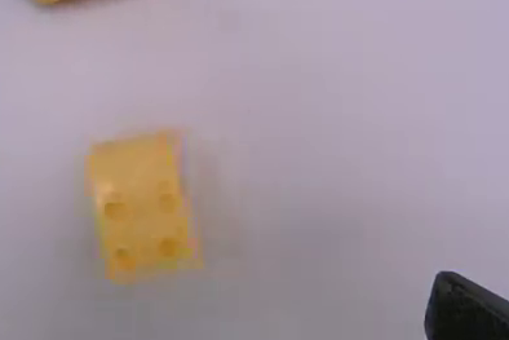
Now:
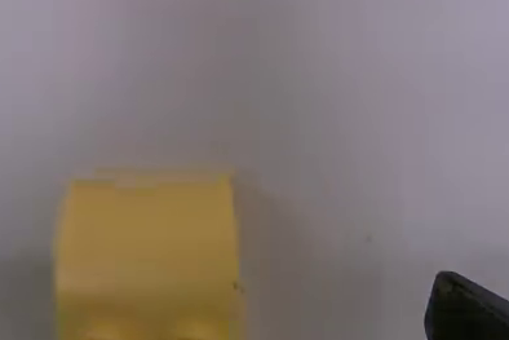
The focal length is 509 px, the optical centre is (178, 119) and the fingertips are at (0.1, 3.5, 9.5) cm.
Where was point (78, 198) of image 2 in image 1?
[96, 153]
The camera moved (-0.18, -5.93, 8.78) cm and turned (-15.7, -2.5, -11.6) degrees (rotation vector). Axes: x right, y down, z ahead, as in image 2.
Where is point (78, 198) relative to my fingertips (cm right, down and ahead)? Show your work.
In image 1: (96, 153)
Lens distortion: small
Corrected for the turn = (96, 153) rotated by (15.7, 2.5, 11.6) degrees = (126, -2)
Shift in y = -2 - 198 = -200 px
Pixels from centre = -2 - 119 = -121 px
Depth = (focal length · move down - pixels from centre · move ahead) / shift = (509 · (-5.93) - (-121) · 8.78) / (-200) = (-3018.37 - (-1062.38)) / (-200) = -1955.99 / (-200) = 9.8 cm
Right of the camera = (x - centre x) · depth / focal length = (78 - 178) · 9.8 / 509 = -1.9 cm
Down from the camera = (y - centre y) · depth / focal length = (198 - 119) · 9.8 / 509 = 1.5 cm
Offset = (right, down, depth) - fingertips = (-1.9, 1.5, 9.8) - (0.1, 3.5, 9.5) = (-2.0, -2.0, 0.3) cm
Between the fingers? maybe
